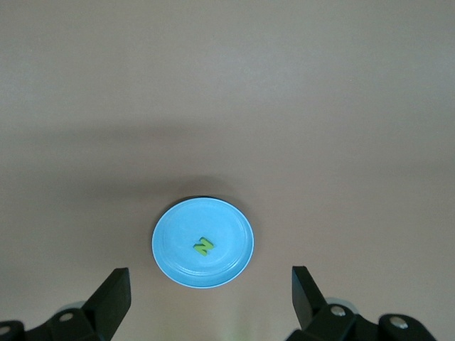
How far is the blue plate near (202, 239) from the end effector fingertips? Approximately 393 mm.
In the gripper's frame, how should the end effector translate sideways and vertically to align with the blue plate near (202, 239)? Left: 38 mm, down: 120 mm.
